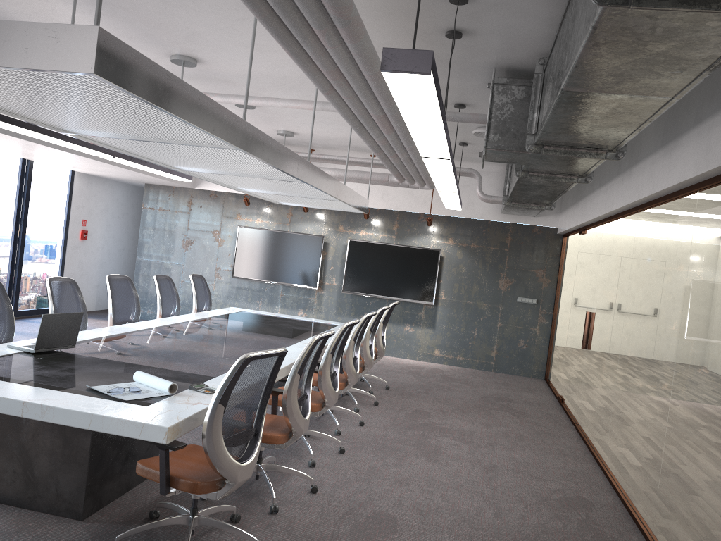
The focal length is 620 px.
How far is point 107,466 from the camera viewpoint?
3.74 m

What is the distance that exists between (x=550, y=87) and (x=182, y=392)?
297 cm

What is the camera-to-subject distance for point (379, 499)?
4.41m

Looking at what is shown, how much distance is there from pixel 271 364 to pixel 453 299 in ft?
24.7

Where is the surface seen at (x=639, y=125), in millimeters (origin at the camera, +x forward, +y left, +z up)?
(3772, -1686, 874)

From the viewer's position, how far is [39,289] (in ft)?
34.6

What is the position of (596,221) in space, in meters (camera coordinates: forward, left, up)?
(7.52, -2.84, 0.59)

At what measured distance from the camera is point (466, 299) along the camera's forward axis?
1064cm

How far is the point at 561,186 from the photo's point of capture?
21.7 ft

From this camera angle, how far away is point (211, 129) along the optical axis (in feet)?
11.9

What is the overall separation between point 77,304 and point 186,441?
5.73 ft

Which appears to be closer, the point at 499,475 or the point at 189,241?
the point at 499,475

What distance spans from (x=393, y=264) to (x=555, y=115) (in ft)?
23.1

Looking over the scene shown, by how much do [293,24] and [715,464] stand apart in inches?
126

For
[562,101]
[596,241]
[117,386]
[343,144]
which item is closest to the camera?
[562,101]

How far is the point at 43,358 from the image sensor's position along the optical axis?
4226 mm

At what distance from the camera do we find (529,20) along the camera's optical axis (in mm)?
4076

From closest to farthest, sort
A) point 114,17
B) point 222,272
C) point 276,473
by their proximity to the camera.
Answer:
point 276,473 < point 114,17 < point 222,272

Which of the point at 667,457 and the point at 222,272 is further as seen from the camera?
the point at 222,272

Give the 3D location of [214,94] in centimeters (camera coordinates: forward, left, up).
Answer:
(655, 153, 184)

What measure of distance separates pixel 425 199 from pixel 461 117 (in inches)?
184

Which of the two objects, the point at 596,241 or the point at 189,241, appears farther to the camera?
the point at 189,241

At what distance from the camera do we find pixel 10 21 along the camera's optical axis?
2.58 m
